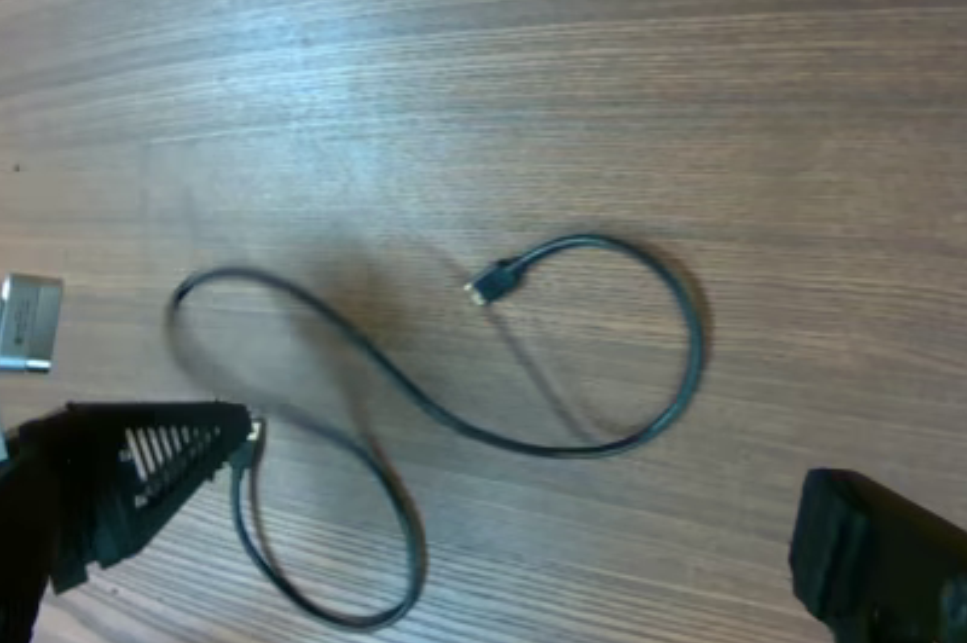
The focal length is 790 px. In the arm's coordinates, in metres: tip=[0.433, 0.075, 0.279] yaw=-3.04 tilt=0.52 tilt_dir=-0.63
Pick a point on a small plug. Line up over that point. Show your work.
Small plug: at (501, 276)
Going straight down, the gripper lands at: (690, 243)
Offset right in the picture ≈ -0.092 m
Offset up in the picture ≈ -0.022 m
Picture right, in the arm's axes = (cos(yaw), sin(yaw)) = (cos(-3.04), sin(-3.04)) = (-0.995, -0.101)
Picture up, in the arm's axes = (-sin(yaw), cos(yaw)) = (0.101, -0.995)
Move = offset right × picture right + offset up × picture up = -0.092 × (-0.995, -0.101) + (-0.022) × (0.101, -0.995) = (0.089, 0.031) m
New position = tip + move = (0.433, 0.075) + (0.089, 0.031) = (0.522, 0.106) m
Length of the move = √(0.089² + 0.031²) = 0.094 m
Lined up already (within 0.02 m)? 0.094 ≥ 0.02, so no
